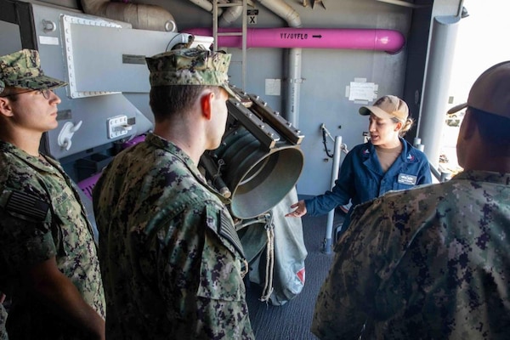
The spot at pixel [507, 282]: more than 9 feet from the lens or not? no
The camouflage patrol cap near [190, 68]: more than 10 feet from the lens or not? no
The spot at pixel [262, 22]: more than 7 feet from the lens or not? yes
